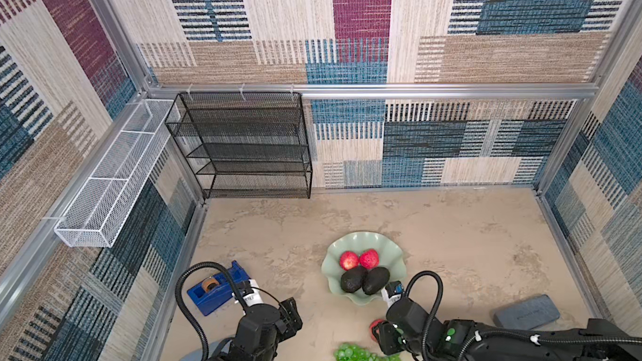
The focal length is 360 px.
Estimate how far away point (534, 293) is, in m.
0.98
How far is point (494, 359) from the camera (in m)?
0.56
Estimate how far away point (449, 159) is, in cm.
118.9
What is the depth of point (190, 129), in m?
1.02
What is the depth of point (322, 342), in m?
0.90
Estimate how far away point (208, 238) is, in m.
1.11
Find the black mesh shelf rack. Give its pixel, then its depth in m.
(239, 144), 1.132 m
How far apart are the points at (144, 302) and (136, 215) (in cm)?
23.0
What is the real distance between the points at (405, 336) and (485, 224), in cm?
60.0
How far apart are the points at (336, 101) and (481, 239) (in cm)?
60.2
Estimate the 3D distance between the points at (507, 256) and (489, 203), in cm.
21.7
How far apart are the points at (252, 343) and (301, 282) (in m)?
0.43
